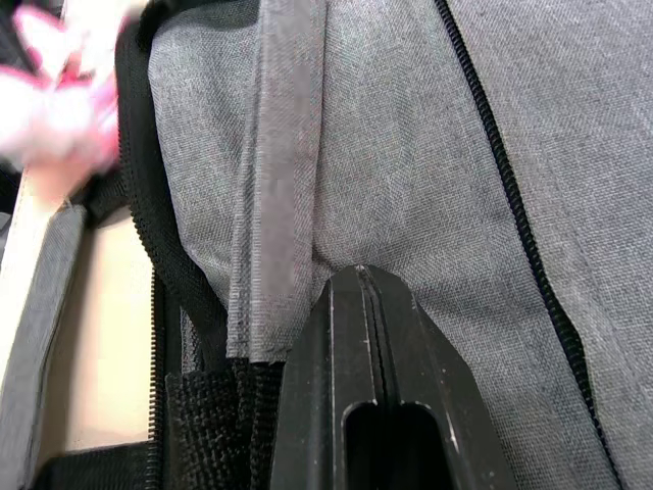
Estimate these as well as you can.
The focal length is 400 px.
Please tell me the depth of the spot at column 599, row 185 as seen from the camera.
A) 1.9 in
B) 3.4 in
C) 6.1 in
B
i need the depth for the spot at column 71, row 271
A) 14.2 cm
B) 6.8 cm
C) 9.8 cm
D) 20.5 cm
A
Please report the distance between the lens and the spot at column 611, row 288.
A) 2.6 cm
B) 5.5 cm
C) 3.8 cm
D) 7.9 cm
D
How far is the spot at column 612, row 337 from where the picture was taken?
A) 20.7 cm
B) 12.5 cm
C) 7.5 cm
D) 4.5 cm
C
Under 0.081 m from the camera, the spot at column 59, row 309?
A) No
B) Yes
A
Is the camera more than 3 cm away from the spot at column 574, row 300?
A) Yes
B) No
A
